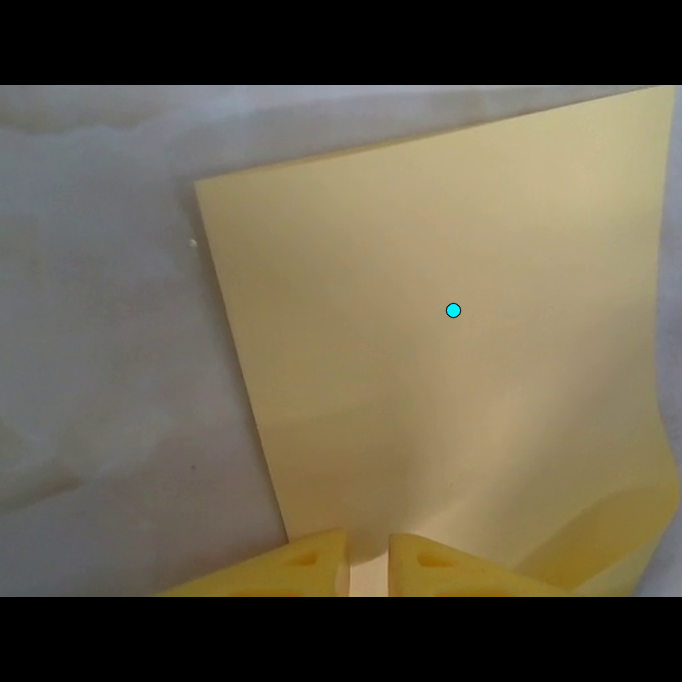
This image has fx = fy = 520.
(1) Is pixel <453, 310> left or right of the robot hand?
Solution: Right
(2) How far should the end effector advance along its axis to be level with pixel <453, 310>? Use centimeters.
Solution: Approximately 1.7 centimeters
